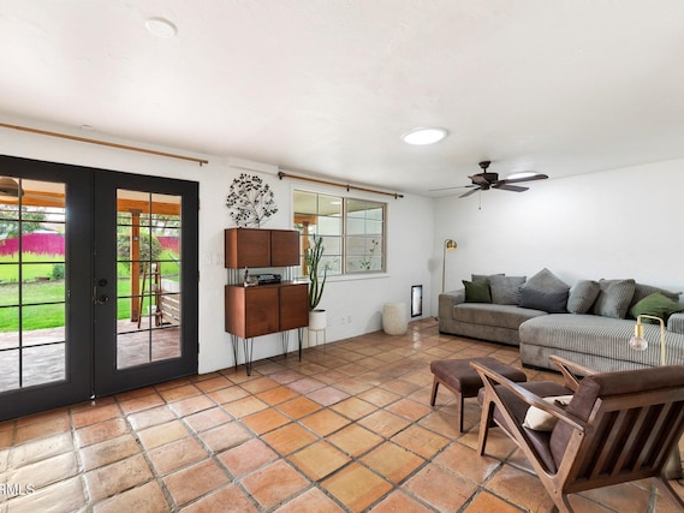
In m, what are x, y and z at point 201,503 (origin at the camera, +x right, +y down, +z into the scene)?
(-0.74, 1.30, 1.78)

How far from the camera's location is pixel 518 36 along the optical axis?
5.38 feet

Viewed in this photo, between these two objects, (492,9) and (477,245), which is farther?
(477,245)

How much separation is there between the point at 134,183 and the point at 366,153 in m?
2.29

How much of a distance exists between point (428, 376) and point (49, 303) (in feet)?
11.6

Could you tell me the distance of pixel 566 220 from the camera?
16.4ft

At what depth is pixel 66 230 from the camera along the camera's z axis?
283 cm

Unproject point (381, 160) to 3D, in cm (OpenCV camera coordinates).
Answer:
(44, -109, 388)

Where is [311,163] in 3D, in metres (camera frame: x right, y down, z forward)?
(-0.36, -1.10, 4.05)

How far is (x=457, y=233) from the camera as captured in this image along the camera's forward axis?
248 inches

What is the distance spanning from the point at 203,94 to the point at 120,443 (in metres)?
2.43

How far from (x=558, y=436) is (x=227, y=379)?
9.61ft

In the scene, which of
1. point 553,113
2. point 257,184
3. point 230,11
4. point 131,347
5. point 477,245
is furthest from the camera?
point 477,245

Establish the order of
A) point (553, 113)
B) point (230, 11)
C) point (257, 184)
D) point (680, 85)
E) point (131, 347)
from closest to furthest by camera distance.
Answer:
point (230, 11), point (680, 85), point (553, 113), point (131, 347), point (257, 184)

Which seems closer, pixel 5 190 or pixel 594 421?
pixel 594 421

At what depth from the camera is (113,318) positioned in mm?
3074

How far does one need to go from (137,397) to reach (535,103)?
4022 mm

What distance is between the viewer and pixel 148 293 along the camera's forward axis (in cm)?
329

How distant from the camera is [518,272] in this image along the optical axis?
5.53 metres

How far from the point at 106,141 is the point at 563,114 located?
149 inches

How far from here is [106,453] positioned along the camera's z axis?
2188mm

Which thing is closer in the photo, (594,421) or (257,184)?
(594,421)

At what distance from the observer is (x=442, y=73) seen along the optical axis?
1971 millimetres
